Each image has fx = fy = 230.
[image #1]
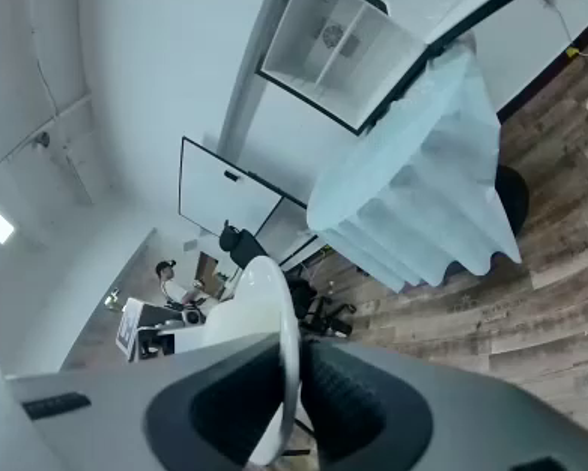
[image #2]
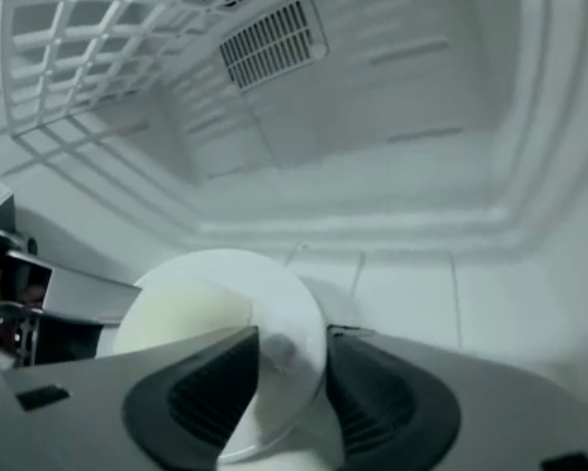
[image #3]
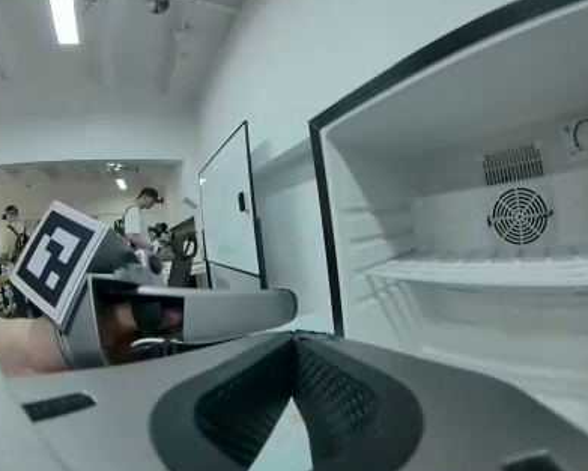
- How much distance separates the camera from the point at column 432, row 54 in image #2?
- 0.11 m
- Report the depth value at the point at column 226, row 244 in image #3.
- 1.62 m
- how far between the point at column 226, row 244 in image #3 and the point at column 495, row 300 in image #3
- 1.56 m
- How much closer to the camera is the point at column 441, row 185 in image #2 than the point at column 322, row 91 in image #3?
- 0.74 m
